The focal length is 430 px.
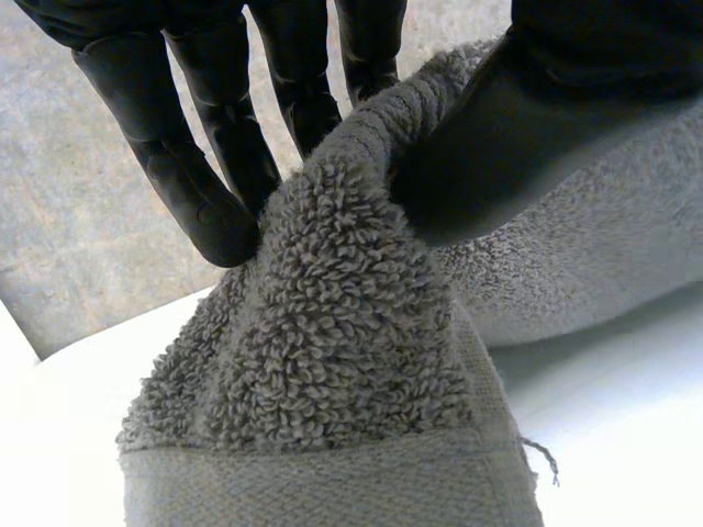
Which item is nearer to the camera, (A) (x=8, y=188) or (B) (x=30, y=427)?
(B) (x=30, y=427)

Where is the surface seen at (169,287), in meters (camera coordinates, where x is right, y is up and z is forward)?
(-0.287, -0.031, 0.676)

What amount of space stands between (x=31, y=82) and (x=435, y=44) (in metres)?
0.592

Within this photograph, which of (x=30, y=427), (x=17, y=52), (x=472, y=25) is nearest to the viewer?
(x=30, y=427)

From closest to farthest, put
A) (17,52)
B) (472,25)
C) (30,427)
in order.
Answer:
(30,427)
(17,52)
(472,25)

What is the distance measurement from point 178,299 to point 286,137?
30.6 cm

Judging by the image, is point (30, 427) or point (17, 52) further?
point (17, 52)

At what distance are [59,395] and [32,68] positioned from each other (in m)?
0.428

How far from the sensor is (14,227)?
0.601m

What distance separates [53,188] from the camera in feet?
1.979

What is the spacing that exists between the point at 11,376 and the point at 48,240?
190mm

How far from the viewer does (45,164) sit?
59.4cm

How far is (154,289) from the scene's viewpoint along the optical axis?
0.670m

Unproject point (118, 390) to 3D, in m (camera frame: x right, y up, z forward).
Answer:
(-0.262, -0.138, 0.479)

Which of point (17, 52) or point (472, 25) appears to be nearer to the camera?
point (17, 52)

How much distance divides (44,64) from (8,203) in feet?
0.643

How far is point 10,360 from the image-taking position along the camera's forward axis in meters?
0.574

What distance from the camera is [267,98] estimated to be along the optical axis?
653 millimetres

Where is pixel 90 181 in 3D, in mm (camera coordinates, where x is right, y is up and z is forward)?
(-376, 123, 613)

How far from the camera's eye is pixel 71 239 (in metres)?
0.624

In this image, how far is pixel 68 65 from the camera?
57.7 centimetres

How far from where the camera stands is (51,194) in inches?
23.80

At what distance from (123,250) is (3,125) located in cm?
21.8
